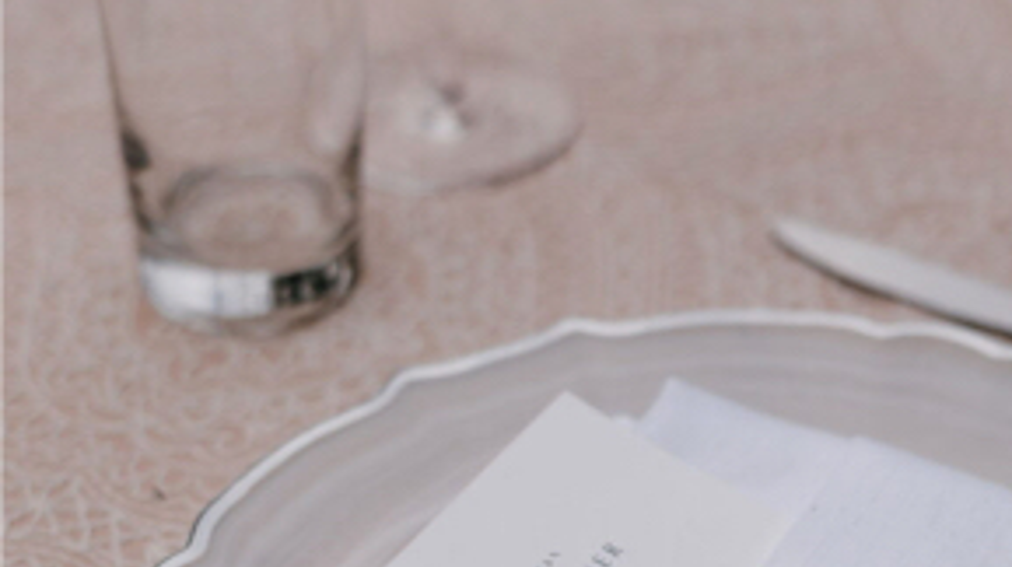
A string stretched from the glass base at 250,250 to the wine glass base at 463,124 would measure 4.6 inches.
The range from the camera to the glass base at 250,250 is 31.8 inches.
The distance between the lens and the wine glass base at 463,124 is 35.3 inches.
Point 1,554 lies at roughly 29.6 inches from the camera.
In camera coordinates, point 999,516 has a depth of 26.9 inches.
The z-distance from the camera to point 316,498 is 28.1 inches.
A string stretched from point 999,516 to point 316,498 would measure 6.5 inches.
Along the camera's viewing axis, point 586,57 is 36.3 inches out.
